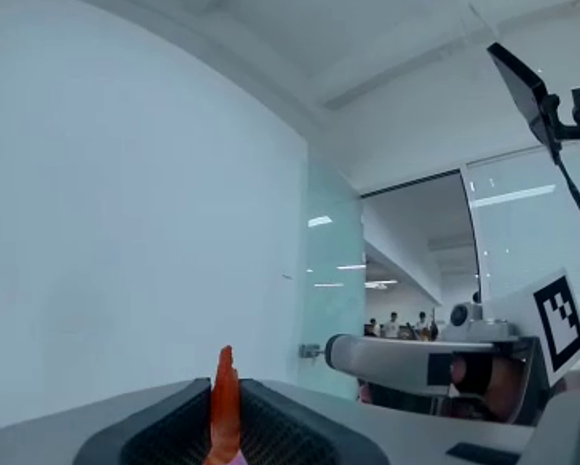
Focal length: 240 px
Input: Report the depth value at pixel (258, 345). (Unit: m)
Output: Somewhere near 1.155 metres.
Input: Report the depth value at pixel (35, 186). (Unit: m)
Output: Somewhere near 0.522 metres.
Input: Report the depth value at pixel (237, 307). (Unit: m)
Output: Somewhere near 1.100 metres.
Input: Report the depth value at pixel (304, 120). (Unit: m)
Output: Somewhere near 2.417 metres.
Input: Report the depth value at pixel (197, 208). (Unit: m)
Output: Somewhere near 1.030 metres.
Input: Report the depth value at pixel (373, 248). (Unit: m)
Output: Somewhere near 2.882 metres.
